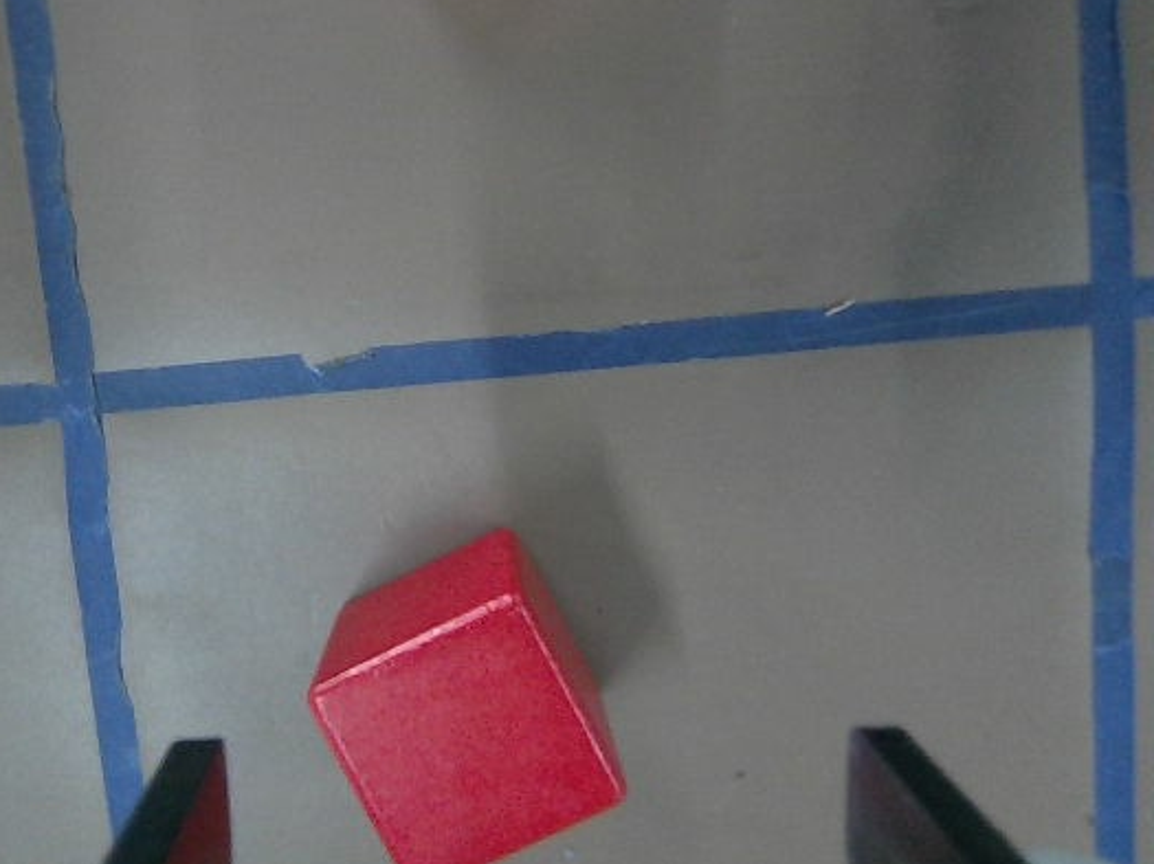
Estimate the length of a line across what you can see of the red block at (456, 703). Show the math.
Real size ~ 6.3 cm
Endpoints: (398, 581), (524, 844)
Size in pixels = sqrt((524 - 398)**2 + (844 - 581)**2) = 292 px
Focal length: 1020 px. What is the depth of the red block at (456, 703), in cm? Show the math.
Distance from the camera = focal length * real size / size in pixels = 1020 * 6.3 / 292 = 22.0 cm
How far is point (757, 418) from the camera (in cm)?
24.3
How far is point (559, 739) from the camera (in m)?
0.20
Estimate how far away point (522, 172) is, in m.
0.24
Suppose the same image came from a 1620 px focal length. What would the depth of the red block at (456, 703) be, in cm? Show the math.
Distance from the camera = focal length * real size / size in pixels = 1620 * 6.3 / 292 = 35.0 cm
